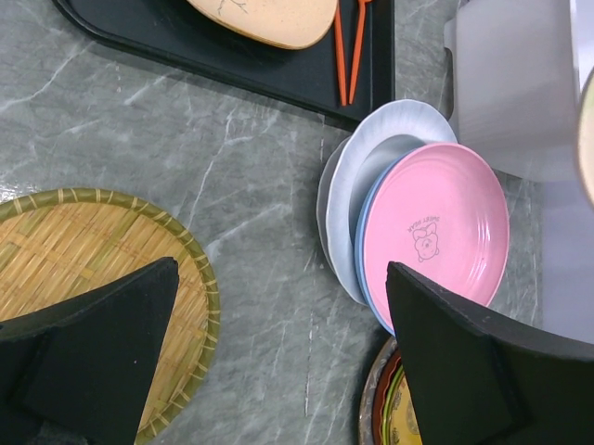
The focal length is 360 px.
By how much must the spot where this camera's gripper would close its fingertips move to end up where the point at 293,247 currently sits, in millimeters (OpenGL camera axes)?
(4, -4, -206)

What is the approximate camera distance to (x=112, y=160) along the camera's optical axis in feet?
0.86

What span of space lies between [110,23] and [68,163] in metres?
0.11

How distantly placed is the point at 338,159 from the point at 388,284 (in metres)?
0.18

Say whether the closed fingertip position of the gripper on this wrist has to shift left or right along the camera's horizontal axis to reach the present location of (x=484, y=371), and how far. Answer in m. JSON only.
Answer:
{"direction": "right", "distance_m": 0.043}

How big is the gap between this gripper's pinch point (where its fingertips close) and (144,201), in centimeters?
14.6

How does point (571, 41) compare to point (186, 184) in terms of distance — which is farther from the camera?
point (571, 41)

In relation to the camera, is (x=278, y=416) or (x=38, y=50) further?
(x=278, y=416)

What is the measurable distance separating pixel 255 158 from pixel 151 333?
234 mm

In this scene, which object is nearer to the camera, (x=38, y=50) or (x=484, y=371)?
(x=484, y=371)

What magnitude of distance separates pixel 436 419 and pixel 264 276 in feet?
0.81

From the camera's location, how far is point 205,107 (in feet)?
1.01

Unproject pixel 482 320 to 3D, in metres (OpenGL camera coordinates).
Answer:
(0.044, -0.023, -0.085)

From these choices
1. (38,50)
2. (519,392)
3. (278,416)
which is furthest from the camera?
(278,416)

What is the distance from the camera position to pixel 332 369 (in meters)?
0.38

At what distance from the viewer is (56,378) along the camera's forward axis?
2.95 inches

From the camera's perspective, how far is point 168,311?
140mm

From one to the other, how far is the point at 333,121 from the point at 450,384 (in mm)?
345

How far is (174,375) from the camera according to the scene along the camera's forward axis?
0.26 metres

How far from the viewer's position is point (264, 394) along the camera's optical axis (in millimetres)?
326

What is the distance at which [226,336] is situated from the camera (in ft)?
1.01

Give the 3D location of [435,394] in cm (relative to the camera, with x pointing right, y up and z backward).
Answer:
(3.7, -4.5, -9.6)

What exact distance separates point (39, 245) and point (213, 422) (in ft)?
0.63

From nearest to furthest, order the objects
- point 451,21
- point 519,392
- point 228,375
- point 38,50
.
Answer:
point 519,392, point 38,50, point 228,375, point 451,21

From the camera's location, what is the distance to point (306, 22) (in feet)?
1.16

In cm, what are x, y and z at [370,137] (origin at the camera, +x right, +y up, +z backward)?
(6.6, 7.7, -31.9)

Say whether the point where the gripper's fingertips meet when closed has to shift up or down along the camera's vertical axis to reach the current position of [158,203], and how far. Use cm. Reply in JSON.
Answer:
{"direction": "up", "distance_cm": 3.4}
